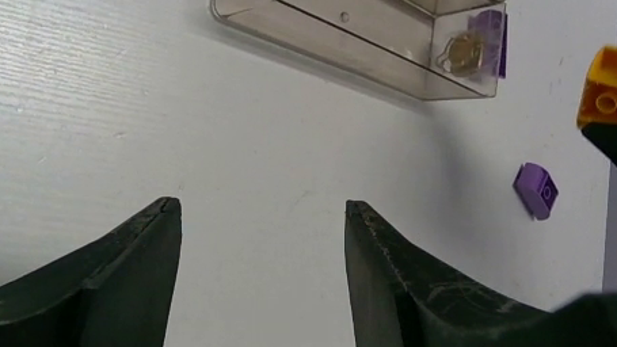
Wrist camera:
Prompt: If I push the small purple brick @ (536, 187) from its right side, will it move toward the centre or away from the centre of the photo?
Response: toward the centre

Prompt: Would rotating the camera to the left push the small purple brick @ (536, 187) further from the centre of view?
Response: yes

